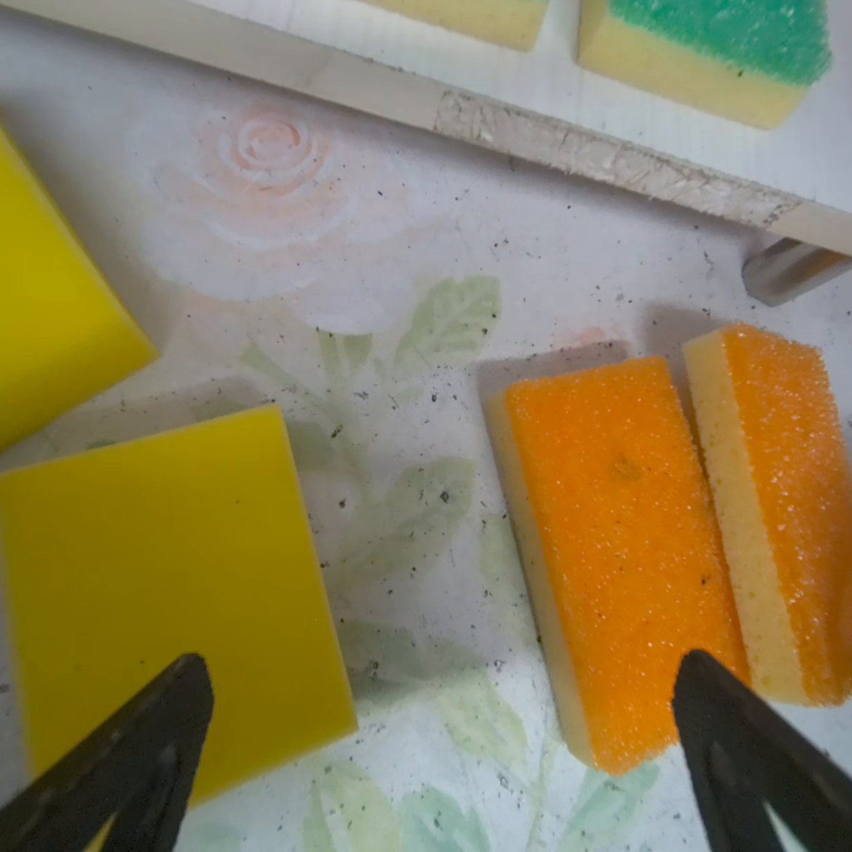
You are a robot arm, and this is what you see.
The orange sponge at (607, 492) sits 16.5cm from the camera.
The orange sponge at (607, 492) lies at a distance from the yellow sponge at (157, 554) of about 13.6cm.
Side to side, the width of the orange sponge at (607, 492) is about 7.1cm.
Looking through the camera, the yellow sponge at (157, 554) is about 12.2cm away.
